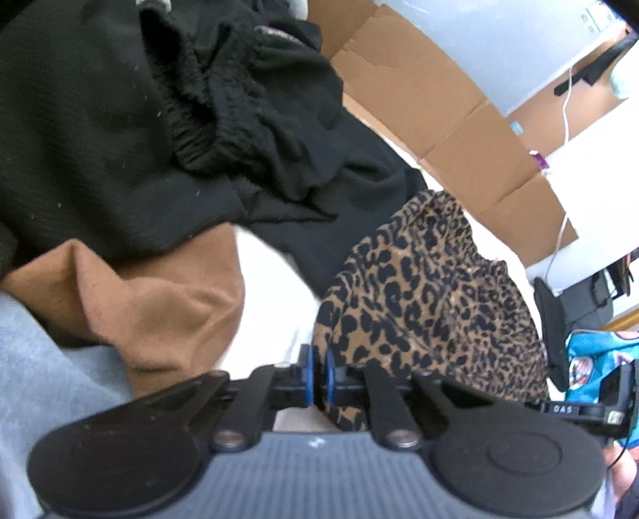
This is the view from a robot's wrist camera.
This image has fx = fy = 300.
viewer distance to the point at (x=479, y=62) (centimeters) = 42.7
the leopard-print garment near (x=431, y=302) or the tan garment near (x=159, y=302) in front = tan garment
the point at (x=225, y=256) camera range (centimeters) = 17.3
camera proximity the point at (x=165, y=234) vs the point at (x=203, y=42) = point at (x=165, y=234)
